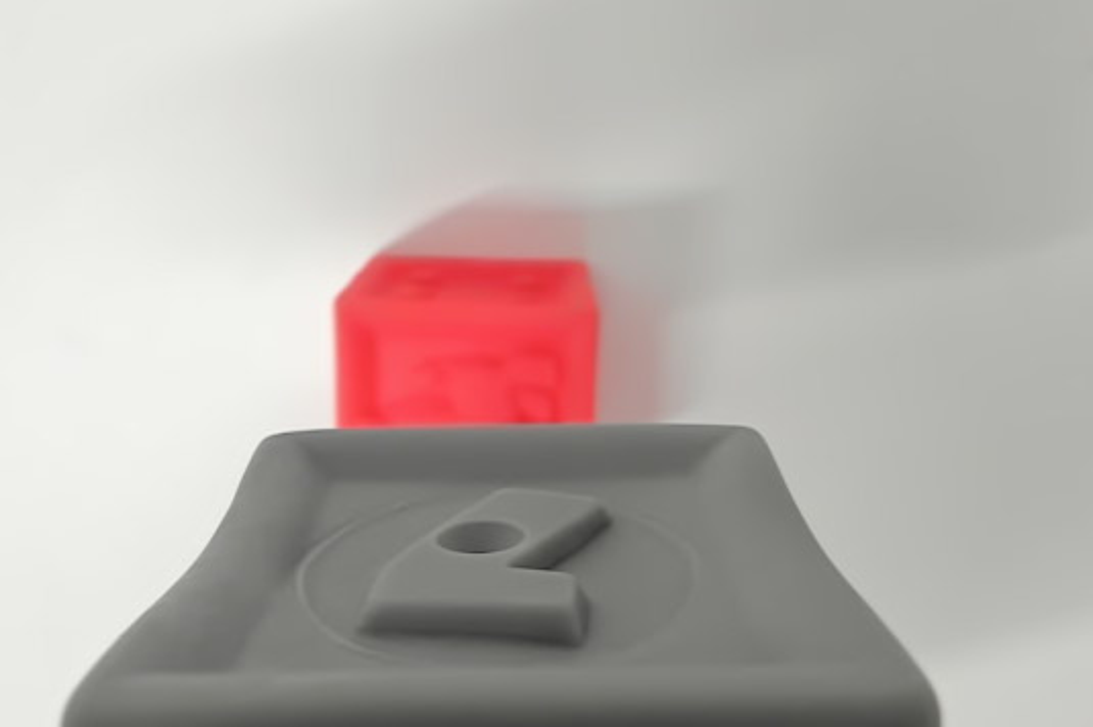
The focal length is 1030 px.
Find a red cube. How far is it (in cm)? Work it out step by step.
Position in the image: (450, 340)
Opposite edges: (338, 341), (597, 341)
Span in pixels = 597 - 338 = 259 px
Physical span: about 5.3 cm
Distance from the camera = focal length * physical span / span in pixels = 1030 * 5.3 / 259 = 21.1 cm
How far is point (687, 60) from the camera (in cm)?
24.4
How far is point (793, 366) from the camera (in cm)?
26.5
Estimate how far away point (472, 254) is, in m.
0.258
